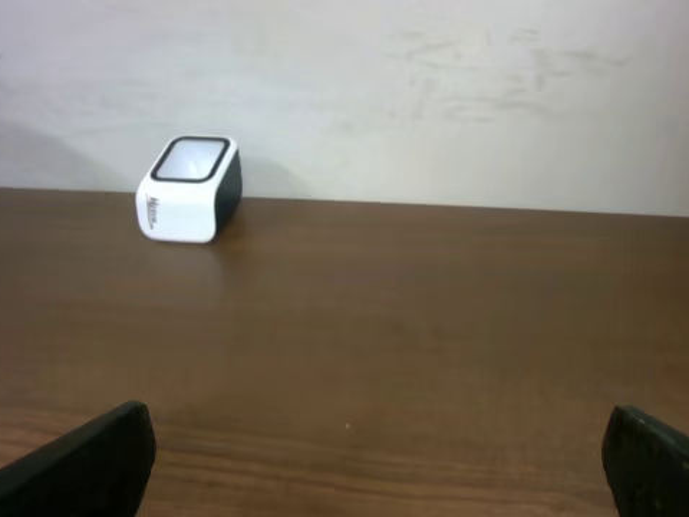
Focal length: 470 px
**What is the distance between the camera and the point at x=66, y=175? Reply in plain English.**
Approximately 688mm.

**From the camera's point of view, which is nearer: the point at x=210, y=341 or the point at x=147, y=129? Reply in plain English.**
I'd say the point at x=210, y=341.

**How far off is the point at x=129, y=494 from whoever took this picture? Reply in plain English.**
89mm.

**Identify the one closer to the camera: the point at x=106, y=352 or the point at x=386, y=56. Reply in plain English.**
The point at x=106, y=352 is nearer.

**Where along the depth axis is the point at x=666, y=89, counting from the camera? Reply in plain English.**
Maybe 521mm.

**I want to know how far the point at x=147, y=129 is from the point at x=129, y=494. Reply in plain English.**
It comes to 628mm.

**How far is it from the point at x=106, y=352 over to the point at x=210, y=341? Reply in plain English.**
It comes to 79mm.

